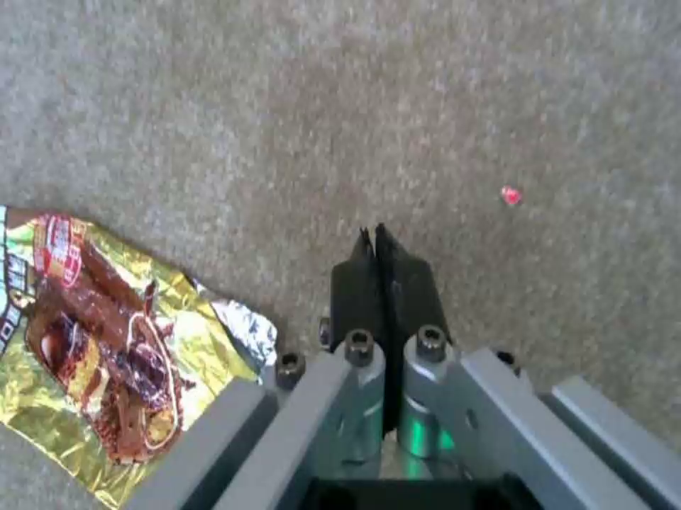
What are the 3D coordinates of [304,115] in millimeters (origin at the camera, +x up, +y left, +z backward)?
(47, 16, -154)

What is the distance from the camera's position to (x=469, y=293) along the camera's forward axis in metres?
0.137

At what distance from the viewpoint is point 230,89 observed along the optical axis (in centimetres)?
16.1

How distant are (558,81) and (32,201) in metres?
0.248

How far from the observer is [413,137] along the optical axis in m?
0.146

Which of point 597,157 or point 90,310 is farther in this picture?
point 90,310

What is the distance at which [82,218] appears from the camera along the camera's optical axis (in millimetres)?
169

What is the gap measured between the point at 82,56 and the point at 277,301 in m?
0.141

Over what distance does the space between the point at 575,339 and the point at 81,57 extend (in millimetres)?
247

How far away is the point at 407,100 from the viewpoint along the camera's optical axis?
0.147 m

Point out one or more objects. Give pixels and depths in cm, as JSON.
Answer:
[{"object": "wrapper", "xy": [106, 340], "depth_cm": 15.8}]

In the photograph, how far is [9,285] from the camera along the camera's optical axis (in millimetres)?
169

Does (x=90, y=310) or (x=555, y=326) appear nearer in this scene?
(x=555, y=326)

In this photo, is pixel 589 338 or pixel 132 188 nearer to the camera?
pixel 589 338

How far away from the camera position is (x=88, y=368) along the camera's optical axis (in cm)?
15.7

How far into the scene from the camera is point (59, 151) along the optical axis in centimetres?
17.4

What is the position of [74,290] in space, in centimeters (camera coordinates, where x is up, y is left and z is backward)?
(-1.2, 12.7, -16.3)
